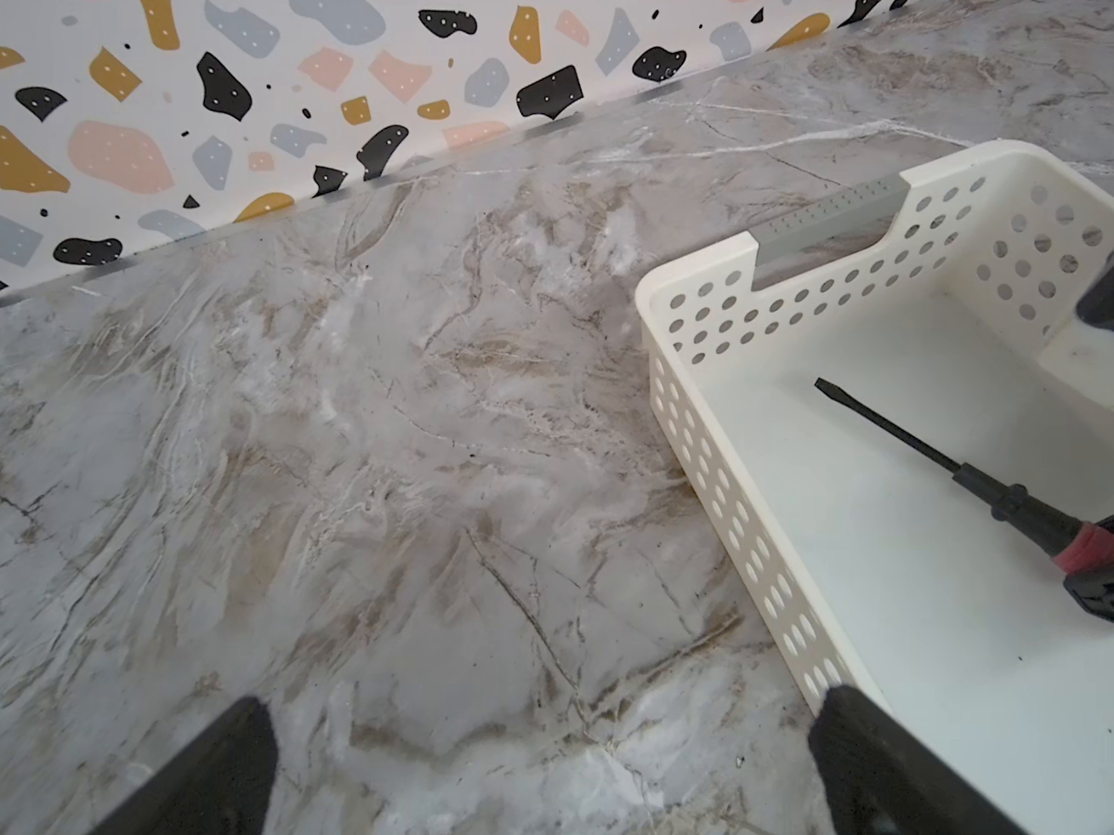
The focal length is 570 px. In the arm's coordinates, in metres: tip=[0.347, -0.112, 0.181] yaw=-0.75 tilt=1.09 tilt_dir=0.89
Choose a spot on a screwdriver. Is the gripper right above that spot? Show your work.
Screwdriver: at (1009, 505)
Going straight down, the gripper lands at: (592, 797)
Gap right in the image ≈ 0.174 m
Gap up in the image ≈ 0.086 m
Image right, in the arm's axes = (cos(yaw), sin(yaw)) = (cos(-0.75), sin(-0.75)) = (0.732, -0.682)
Image up, in the arm's axes = (-sin(yaw), cos(yaw)) = (0.682, 0.732)
Move = gap right * image right + gap up * image up = 0.174 * (0.732, -0.682) + 0.086 * (0.682, 0.732) = (0.186, -0.056) m
New position = tip + move = (0.347, -0.112) + (0.186, -0.056) = (0.533, -0.168) m
Length of the move = sqrt(0.186^2 + (-0.056)^2) = 0.194 m
Lined up (within 0.02 m)? 0.194 >= 0.02, so no
